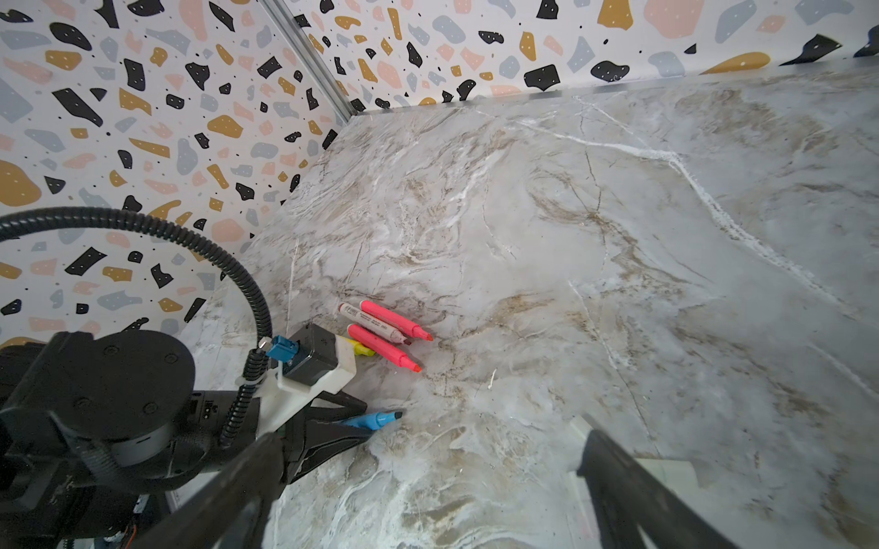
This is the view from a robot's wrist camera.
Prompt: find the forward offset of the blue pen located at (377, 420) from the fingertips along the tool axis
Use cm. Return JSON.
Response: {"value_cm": 15.4}

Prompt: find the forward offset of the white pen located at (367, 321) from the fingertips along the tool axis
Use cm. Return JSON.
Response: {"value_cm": 25.3}

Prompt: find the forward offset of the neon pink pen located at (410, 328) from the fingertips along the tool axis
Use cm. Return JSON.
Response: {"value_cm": 22.3}

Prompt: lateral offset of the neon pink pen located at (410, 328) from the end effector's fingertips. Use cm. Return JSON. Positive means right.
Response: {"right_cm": -2.2}

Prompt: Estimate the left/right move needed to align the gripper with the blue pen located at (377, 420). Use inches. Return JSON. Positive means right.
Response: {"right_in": -2.1}

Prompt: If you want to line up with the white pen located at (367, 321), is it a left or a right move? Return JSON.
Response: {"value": "left"}

